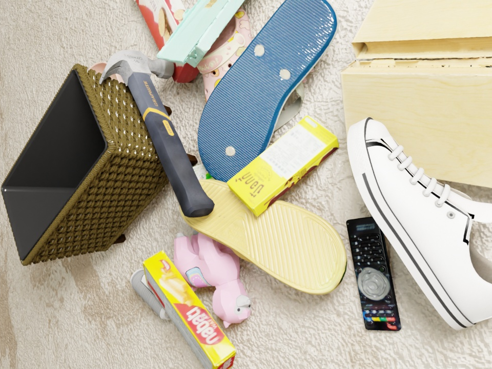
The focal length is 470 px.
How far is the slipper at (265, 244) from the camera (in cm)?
66.4
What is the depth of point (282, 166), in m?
0.622
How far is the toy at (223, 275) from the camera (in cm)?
73.7
